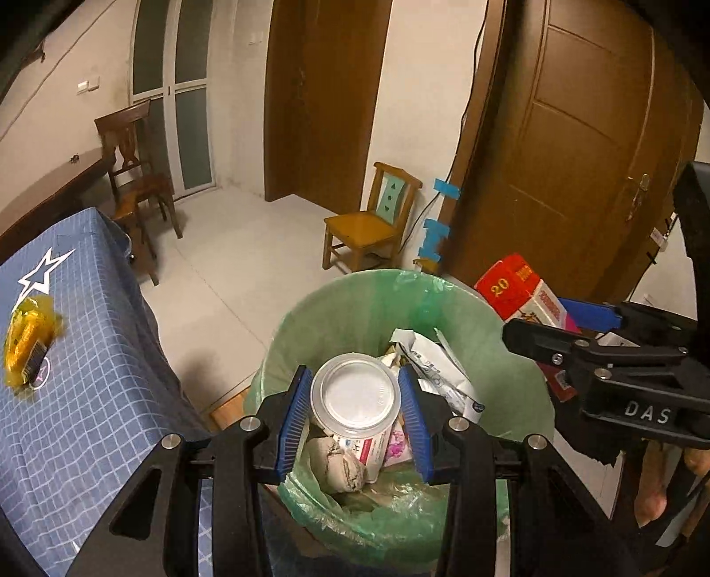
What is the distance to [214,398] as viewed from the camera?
91.0 centimetres

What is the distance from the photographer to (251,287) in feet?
4.329

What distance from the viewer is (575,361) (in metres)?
0.088

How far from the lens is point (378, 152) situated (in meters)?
1.123

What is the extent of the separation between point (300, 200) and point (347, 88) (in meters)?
1.011

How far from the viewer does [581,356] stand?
0.086 m

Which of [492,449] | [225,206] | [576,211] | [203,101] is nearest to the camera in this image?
[492,449]

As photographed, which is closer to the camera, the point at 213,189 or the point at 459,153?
the point at 459,153

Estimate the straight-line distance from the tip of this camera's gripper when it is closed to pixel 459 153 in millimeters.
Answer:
1063

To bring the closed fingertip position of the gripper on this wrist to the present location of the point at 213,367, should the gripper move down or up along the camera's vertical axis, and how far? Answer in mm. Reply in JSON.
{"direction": "down", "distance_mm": 228}

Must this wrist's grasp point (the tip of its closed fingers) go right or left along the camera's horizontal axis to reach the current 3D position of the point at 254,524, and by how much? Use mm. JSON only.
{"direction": "left", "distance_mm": 21}

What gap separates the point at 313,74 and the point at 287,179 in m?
0.849

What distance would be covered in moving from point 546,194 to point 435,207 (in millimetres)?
518

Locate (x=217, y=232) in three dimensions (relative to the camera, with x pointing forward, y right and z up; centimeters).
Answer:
(163.7, -94.8, 49.0)

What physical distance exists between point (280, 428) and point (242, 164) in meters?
2.232

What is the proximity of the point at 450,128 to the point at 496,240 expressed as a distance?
0.575 meters

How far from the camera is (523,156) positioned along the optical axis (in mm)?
879

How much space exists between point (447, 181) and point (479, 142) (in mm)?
242

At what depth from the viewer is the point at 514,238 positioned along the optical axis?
42.94 inches

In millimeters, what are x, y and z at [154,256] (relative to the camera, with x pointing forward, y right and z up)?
(1415, -1336, 314)

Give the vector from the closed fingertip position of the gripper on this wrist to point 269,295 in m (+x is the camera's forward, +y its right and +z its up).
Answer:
(1.167, -0.430, 0.076)

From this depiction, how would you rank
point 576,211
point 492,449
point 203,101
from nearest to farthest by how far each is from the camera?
point 492,449 → point 576,211 → point 203,101

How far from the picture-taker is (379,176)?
46.52 inches

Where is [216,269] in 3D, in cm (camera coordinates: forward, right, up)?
(138.9, -79.6, 19.9)

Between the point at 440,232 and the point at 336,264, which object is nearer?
the point at 440,232

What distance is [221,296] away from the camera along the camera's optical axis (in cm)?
125.8
